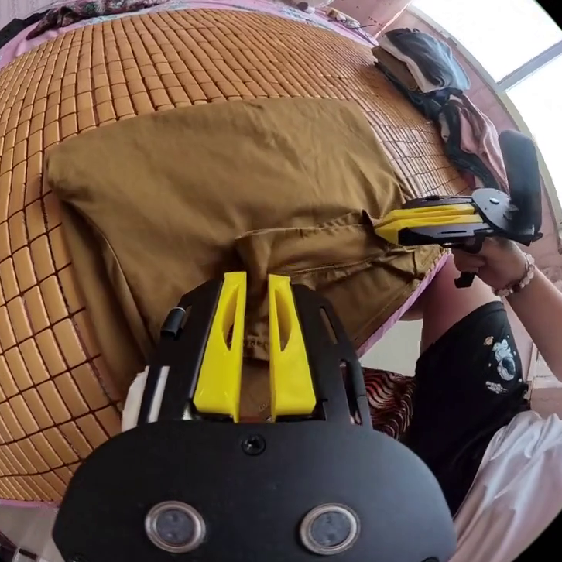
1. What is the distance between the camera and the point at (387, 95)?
It's roughly 42.0 centimetres from the lens.
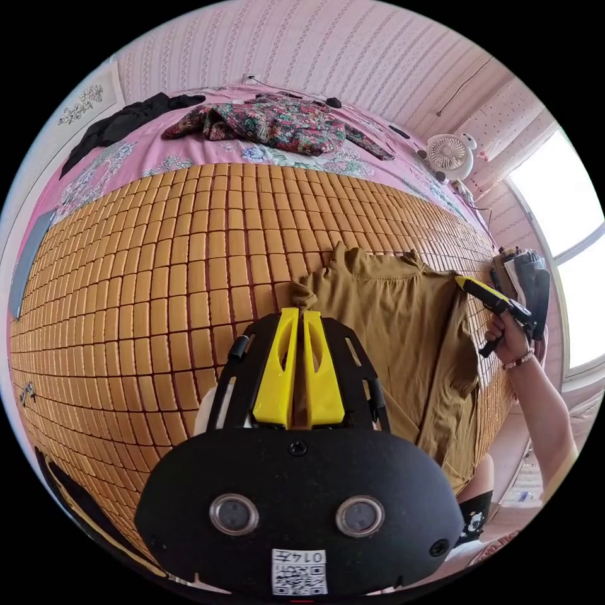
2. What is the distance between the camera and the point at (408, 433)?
It's roughly 18.7 centimetres from the lens.
